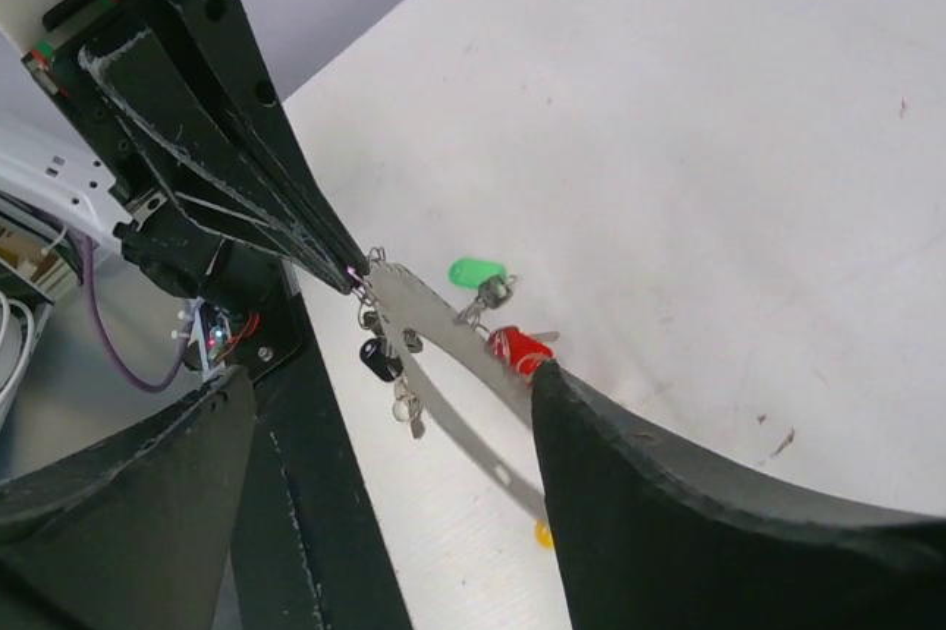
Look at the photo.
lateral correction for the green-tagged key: Right.
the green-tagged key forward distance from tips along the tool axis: 24.4 cm.
